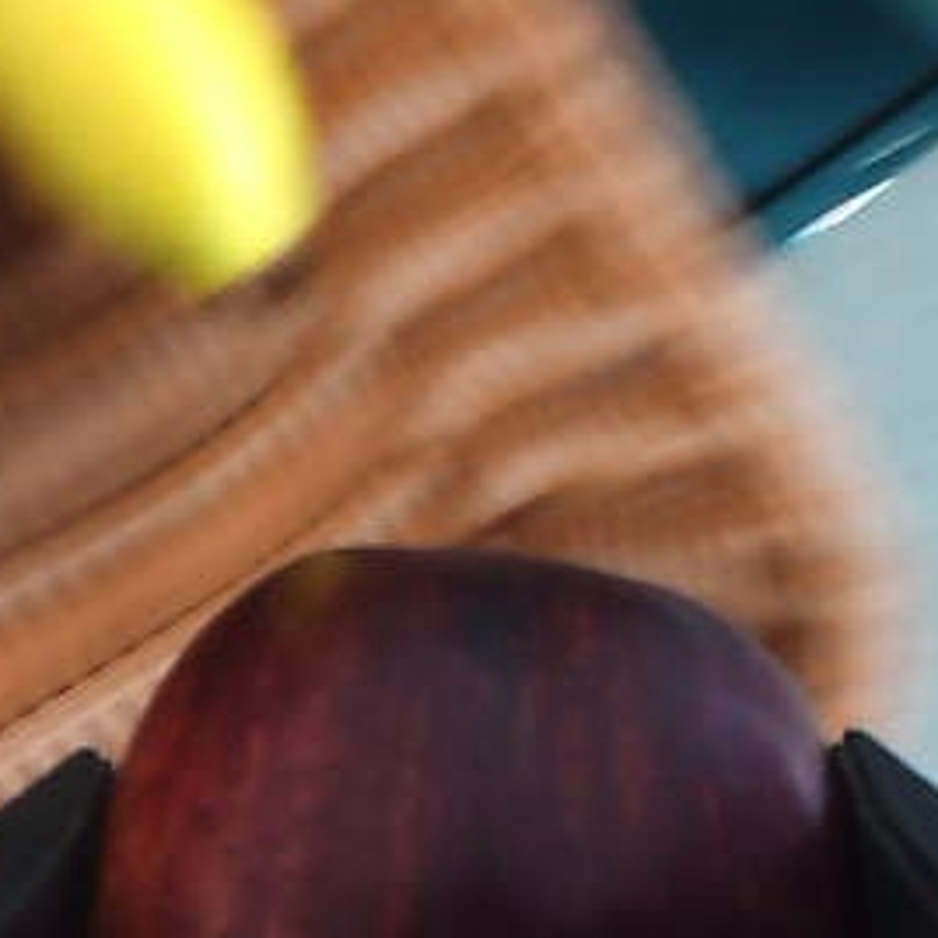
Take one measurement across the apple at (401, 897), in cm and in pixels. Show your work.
Actual size ≈ 4.8 cm
Opposite edges: (99, 897), (852, 897)
Size in the image = 852 − 99 = 753 px
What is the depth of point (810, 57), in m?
0.30
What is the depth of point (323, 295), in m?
0.24
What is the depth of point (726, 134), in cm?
28.8
